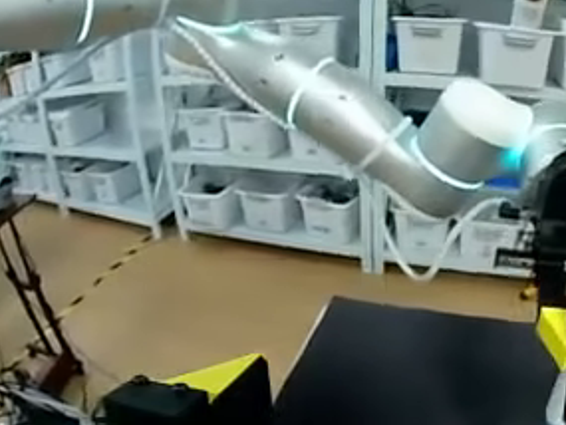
Question: Tell me the distance between the camera and the spot at <322, 378>. Answer in m.
Answer: 0.5

Question: Determine the distance from the spot at <116, 112> to the spot at <322, 378>. Answer in m.
Answer: 3.0

Question: What's the camera's distance to the spot at <308, 126> (m)?
Answer: 0.5

Question: what is distance of the spot at <281, 364> to the camera
Answer in m.
Answer: 1.6

